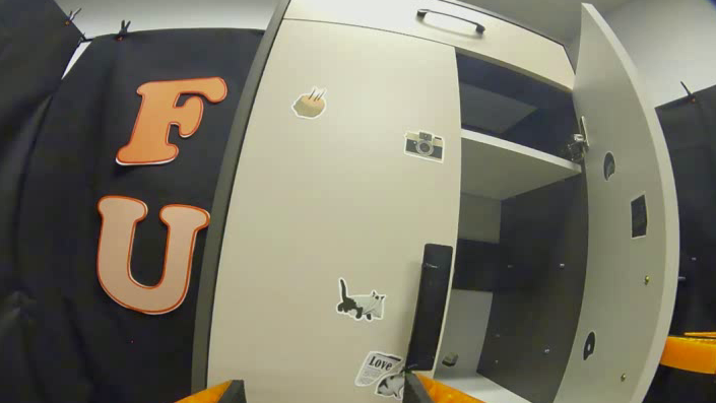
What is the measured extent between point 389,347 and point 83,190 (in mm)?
839

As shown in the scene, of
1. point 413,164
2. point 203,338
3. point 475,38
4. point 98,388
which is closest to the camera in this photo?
point 203,338

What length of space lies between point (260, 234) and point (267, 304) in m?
0.083

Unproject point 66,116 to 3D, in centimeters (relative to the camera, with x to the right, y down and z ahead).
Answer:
(-79.6, -31.1, 60.8)

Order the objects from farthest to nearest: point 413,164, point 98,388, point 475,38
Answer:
point 98,388
point 475,38
point 413,164

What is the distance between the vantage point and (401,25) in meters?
0.443

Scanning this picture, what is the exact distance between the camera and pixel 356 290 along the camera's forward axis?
33.0cm

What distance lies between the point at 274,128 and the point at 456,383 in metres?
0.632

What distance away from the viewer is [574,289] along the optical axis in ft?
1.363

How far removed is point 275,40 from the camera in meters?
0.396

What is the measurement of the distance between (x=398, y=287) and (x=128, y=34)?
1239mm

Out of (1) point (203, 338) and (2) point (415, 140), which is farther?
(2) point (415, 140)

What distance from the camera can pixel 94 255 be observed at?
0.614 metres

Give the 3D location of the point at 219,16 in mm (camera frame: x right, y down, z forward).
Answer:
(-621, -1048, 1236)

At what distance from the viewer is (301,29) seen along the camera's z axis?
409 millimetres

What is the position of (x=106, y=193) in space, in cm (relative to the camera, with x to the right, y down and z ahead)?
(-63.5, -4.4, 64.7)

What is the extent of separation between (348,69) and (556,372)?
0.599m

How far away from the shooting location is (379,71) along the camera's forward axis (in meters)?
0.406

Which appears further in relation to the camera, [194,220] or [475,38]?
[194,220]

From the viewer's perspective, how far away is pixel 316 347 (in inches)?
12.10

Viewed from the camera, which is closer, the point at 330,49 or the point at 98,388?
the point at 330,49

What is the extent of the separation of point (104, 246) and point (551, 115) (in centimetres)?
106.2

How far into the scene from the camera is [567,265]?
45.2cm
